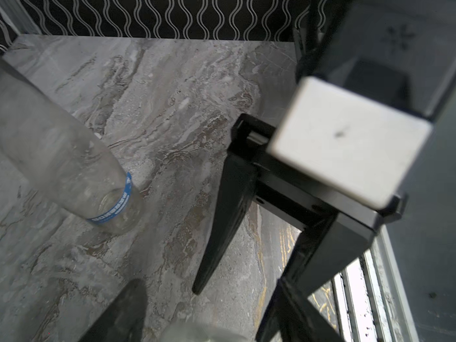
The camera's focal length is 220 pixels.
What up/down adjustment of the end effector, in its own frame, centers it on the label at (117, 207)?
down by 7.4 cm
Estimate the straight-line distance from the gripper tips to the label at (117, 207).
20.8 cm
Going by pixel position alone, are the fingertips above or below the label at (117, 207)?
below
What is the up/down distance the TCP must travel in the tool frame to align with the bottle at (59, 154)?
up by 1.3 cm
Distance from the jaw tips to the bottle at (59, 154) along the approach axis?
11.0 cm
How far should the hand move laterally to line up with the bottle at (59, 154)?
left by 13.1 cm
